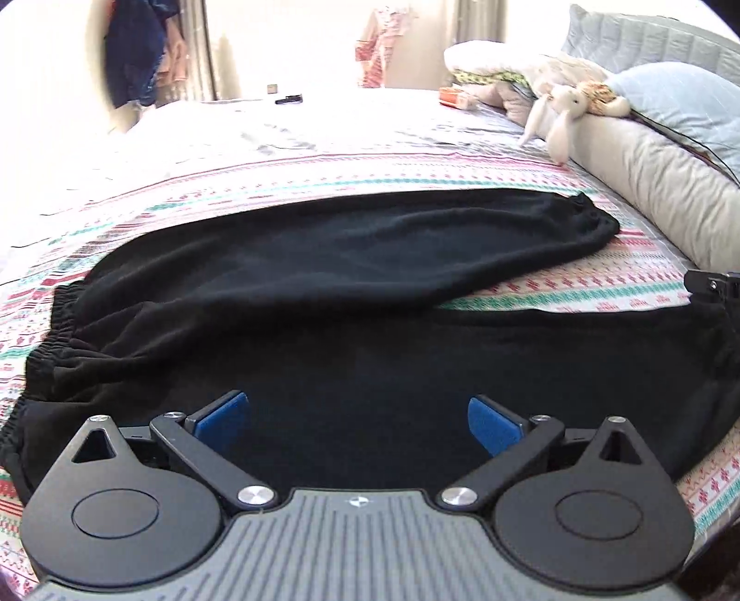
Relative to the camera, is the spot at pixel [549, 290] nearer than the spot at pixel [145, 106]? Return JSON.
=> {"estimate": true}
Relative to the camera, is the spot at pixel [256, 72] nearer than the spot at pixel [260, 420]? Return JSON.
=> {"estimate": false}
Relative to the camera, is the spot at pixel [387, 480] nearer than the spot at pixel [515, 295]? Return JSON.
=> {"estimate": true}
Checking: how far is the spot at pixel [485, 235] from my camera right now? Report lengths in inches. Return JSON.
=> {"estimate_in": 16.7}
